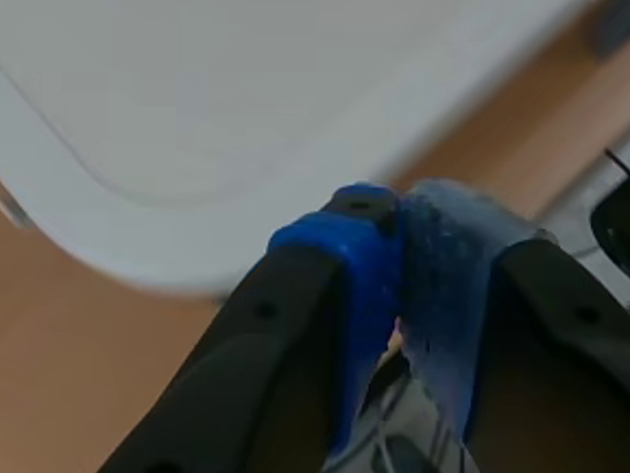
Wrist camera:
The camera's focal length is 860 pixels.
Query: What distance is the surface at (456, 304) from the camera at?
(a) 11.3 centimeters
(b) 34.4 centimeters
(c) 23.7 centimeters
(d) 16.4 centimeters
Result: a
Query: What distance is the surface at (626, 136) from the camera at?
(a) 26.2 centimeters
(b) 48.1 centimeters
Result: b
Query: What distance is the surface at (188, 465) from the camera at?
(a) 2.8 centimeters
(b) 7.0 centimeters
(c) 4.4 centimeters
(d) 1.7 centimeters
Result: b
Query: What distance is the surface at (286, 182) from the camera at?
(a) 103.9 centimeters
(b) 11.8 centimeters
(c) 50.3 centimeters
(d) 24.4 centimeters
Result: d
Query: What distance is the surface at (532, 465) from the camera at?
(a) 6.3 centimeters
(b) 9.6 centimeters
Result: b
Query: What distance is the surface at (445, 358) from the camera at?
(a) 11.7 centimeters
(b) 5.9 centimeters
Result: a
